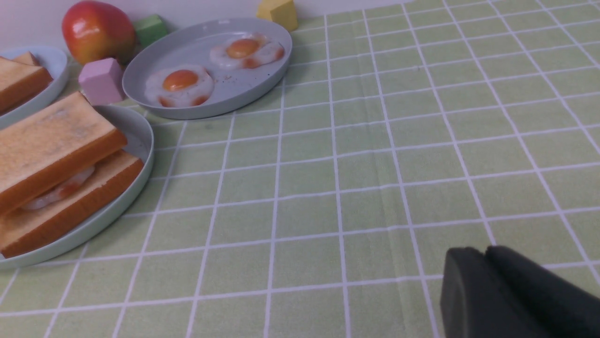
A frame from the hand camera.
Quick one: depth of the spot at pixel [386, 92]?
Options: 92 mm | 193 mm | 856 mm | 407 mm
407 mm
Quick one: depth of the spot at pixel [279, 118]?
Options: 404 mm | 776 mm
404 mm
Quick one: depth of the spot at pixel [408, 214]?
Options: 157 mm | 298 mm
298 mm
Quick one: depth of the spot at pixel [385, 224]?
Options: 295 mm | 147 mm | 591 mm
295 mm
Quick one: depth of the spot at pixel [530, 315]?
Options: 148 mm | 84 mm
84 mm
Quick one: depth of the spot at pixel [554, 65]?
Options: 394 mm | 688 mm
394 mm
